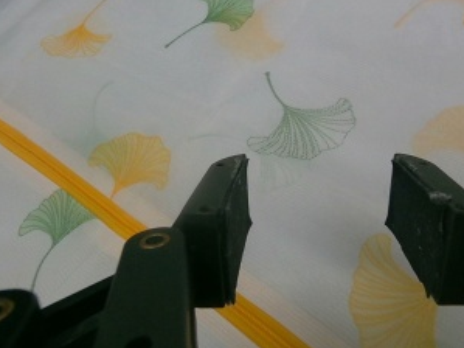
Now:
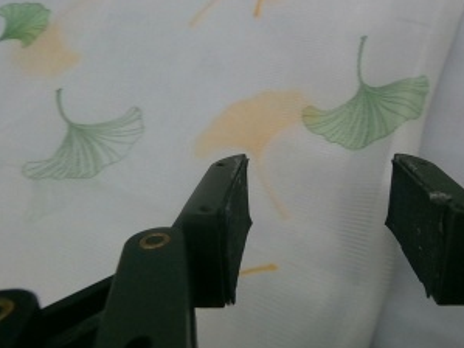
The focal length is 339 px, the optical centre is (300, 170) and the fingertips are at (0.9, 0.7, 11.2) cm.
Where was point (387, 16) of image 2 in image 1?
out of view
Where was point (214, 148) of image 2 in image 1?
[434, 149]
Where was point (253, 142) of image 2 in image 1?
out of view
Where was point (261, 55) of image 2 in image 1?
out of view
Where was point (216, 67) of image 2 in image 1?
[427, 70]
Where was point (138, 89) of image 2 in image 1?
[346, 82]
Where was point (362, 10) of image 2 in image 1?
out of view
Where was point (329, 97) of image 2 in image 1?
out of view
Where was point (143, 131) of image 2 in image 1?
[355, 122]
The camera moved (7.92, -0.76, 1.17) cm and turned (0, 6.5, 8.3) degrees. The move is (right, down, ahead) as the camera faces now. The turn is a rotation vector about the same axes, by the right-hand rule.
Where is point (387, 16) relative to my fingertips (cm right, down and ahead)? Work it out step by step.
Same point in image 1: out of view, so can't triangulate
Depth by eye ≈ 15.9 cm
Right of the camera = (x - centre x) × depth / focal length = (387 - 300) × 15.9 / 339 = 4.1 cm
Down from the camera = (y - centre y) × depth / focal length = (16 - 170) × 15.9 / 339 = -7.2 cm
From the fingertips = (right, down, depth) - fingertips = (4.1, -7.2, 15.9) - (0.9, 0.7, 11.2) = (3.2, -7.9, 4.7) cm
Is that point where the fingertips would close? no
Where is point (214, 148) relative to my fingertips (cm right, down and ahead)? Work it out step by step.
Same point in image 1: (434, 149)
Lens distortion: small
With the camera's turn undone = (434, 149) rotated by (0, -6.5, -8.3) degrees = (387, 134)
Disparity in x = 387 - 214 = 173 px
Pixels from centre = 387 - 300 = 87 px
Depth = (focal length × move right - pixels from centre × move ahead) / disparity = (339 × 7.92 - 87 × 1.17) / 173 = (2684.88 - 101.79) / 173 = 2583.09 / 173 = 14.9 cm
Right of the camera = (x - centre x) × depth / focal length = (214 - 300) × 14.9 / 339 = -3.8 cm
Down from the camera = (y - centre y) × depth / focal length = (148 - 170) × 14.9 / 339 = -1.0 cm
From the fingertips = (right, down, depth) - fingertips = (-3.8, -1.0, 14.9) - (0.9, 0.7, 11.2) = (-4.7, -1.7, 3.7) cm
Is that point where the fingertips would close? no
